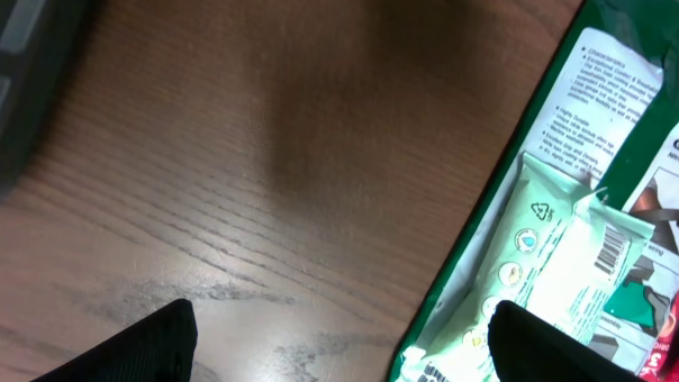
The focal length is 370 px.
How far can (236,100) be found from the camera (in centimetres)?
18.9

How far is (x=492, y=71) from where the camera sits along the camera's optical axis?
20.3 cm

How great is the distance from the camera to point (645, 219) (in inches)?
7.99

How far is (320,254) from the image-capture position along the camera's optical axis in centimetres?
20.4

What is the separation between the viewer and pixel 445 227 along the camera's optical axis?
0.210 meters

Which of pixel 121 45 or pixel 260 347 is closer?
pixel 121 45

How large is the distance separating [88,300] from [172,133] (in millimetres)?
101

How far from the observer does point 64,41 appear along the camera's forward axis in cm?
16.5

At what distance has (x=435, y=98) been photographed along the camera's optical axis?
0.201 m

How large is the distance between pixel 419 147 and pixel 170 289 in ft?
0.515

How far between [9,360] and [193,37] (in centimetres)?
19.6

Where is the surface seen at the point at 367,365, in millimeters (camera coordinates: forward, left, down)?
(214, -16, 103)

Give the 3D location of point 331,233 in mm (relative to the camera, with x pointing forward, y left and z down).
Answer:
(203, 5, 23)

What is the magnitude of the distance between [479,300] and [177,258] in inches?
6.31

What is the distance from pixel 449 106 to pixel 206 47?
0.132 m

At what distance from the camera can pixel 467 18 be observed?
0.648 feet

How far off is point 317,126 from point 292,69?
0.032 m

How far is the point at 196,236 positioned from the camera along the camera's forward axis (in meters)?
0.195

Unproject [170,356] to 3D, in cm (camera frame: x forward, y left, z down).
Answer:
(8.4, 3.9, 3.9)
